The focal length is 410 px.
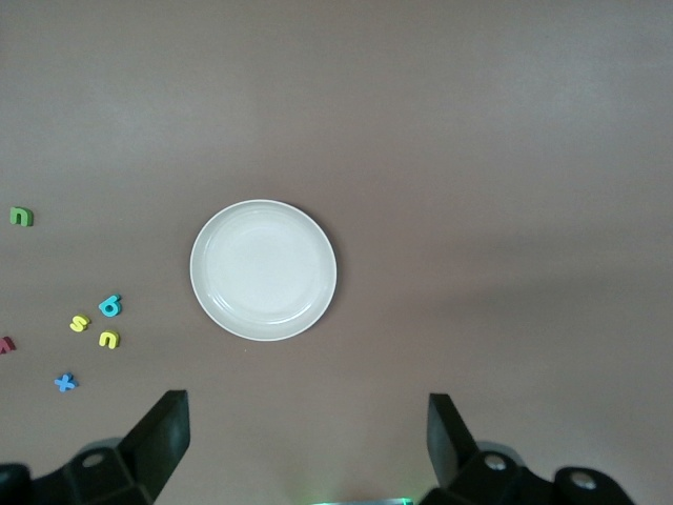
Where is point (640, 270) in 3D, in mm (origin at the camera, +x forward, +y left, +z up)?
(571, -428, -24)

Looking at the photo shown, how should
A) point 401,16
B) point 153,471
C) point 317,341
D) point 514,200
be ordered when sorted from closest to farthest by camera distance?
1. point 153,471
2. point 401,16
3. point 514,200
4. point 317,341

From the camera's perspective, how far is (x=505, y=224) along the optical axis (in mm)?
558

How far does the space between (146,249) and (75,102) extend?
21.0 cm

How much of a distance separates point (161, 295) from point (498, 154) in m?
0.507

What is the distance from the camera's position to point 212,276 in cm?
57.0

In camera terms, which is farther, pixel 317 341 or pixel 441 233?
pixel 317 341

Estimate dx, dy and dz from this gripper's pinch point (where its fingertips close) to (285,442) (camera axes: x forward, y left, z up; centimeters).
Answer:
(47.2, 7.3, -23.6)

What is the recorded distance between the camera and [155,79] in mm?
519

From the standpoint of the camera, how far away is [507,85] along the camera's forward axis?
51.9 centimetres

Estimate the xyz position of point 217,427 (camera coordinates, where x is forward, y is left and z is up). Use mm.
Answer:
(631, 190, -270)

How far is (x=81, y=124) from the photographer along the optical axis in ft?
1.743

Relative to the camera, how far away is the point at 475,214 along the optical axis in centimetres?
55.5

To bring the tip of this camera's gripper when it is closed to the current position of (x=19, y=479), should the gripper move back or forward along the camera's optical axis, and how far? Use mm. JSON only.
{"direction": "back", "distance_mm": 60}

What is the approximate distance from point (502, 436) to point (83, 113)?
760mm

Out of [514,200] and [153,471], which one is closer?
[153,471]

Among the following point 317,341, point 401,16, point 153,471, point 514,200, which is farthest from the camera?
point 317,341

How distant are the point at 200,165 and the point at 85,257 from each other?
0.214 metres

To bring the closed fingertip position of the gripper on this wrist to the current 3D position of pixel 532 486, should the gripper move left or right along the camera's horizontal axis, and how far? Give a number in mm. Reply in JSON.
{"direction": "right", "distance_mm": 59}

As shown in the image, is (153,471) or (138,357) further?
(138,357)

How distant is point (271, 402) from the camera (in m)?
0.620

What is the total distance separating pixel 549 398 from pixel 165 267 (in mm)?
602

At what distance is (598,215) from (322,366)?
0.445 meters

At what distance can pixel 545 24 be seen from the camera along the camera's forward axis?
0.503 meters

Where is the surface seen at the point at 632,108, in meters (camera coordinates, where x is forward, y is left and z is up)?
(0.524, -0.381, 0.189)

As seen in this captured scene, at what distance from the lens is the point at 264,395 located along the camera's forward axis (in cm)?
61.8

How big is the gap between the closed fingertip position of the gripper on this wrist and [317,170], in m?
0.416
